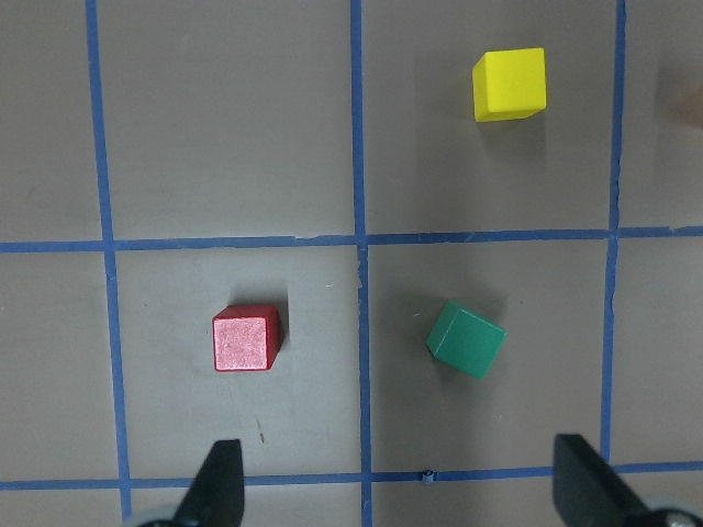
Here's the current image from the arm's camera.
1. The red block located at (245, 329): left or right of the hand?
left
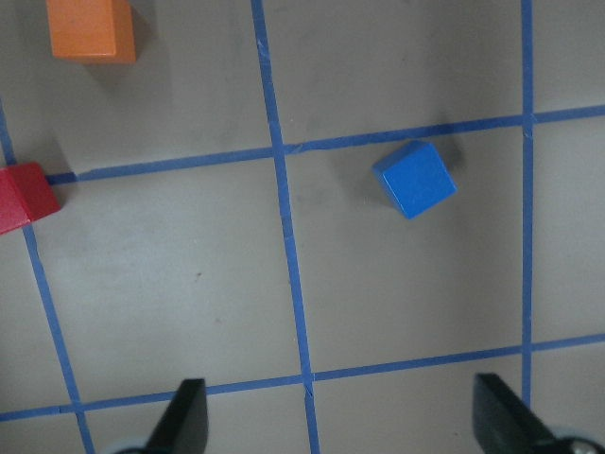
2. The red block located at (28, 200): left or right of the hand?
left
